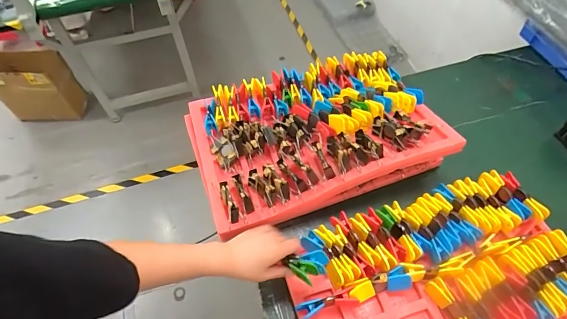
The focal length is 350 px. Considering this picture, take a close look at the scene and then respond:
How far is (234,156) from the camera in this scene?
716mm

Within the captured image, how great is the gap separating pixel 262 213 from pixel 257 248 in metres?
0.126

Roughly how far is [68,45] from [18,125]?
2.266 ft

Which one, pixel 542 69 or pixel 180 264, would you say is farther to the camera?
pixel 542 69

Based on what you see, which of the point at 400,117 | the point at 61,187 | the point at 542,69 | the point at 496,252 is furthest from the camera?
the point at 61,187

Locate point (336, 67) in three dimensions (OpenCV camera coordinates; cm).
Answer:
(12.6, -21.9, 83.6)

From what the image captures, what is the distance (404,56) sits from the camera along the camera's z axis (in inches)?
83.35

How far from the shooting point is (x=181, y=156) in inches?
71.10

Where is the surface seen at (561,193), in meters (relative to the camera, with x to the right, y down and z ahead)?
(0.624, 0.075, 0.791)

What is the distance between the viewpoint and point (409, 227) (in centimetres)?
64.0

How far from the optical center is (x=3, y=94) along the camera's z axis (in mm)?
1813

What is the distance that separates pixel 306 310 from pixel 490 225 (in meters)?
0.371

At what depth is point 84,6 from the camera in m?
1.257

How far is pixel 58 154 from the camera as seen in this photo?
179.7 centimetres

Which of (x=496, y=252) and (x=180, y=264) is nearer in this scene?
(x=180, y=264)

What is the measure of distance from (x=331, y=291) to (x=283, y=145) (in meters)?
0.290

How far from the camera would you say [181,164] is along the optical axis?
1745 mm

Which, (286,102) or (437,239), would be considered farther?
(286,102)

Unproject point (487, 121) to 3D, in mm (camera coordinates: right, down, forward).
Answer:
(500, -94, 865)

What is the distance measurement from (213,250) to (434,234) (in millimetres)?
400

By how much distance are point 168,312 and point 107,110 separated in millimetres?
1061

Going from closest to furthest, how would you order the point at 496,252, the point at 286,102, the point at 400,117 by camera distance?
1. the point at 496,252
2. the point at 400,117
3. the point at 286,102

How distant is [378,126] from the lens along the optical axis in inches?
27.26
